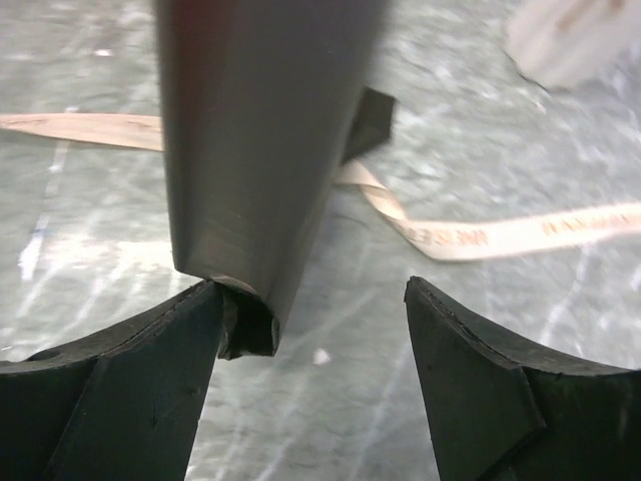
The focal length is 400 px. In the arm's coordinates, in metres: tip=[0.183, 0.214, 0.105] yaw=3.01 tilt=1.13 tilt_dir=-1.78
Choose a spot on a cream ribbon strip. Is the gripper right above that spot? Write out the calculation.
Cream ribbon strip: at (444, 241)
Going straight down, the gripper lands at: (295, 306)
Gap right in the picture ≈ 0.102 m
Gap up in the picture ≈ 0.048 m
Picture right, in the arm's axes = (cos(yaw), sin(yaw)) = (cos(3.01), sin(3.01)) = (-0.991, 0.131)
Picture up, in the arm's axes = (-sin(yaw), cos(yaw)) = (-0.131, -0.991)
Move = gap right × picture right + gap up × picture up = 0.102 × (-0.991, 0.131) + 0.048 × (-0.131, -0.991) = (-0.107, -0.034) m
New position = tip + move = (0.183, 0.214) + (-0.107, -0.034) = (0.076, 0.180) m
Distance to move = √((-0.107)² + (-0.034)²) = 0.112 m
Lined up (within 0.02 m)? 0.112 ≥ 0.02, so no
